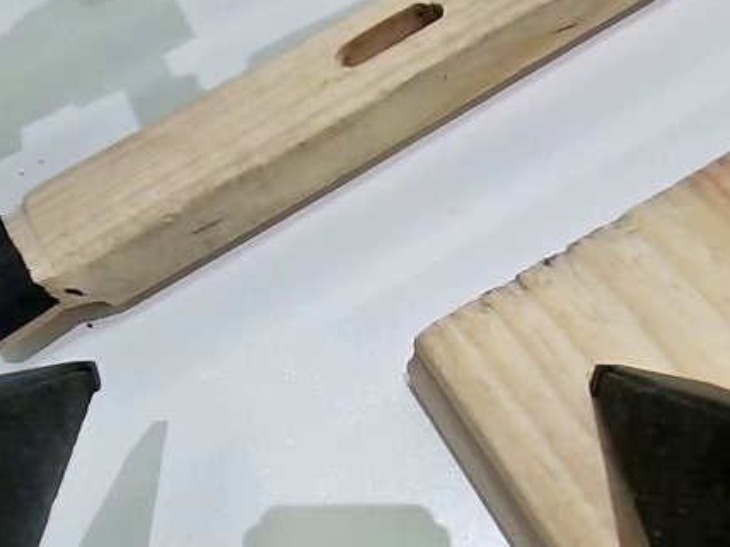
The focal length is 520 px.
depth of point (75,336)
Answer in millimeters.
133
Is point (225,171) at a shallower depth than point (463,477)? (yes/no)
no
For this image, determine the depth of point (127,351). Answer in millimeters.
129
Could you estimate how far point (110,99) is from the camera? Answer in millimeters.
176
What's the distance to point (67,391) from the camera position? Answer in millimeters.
86
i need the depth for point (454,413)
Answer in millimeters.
106
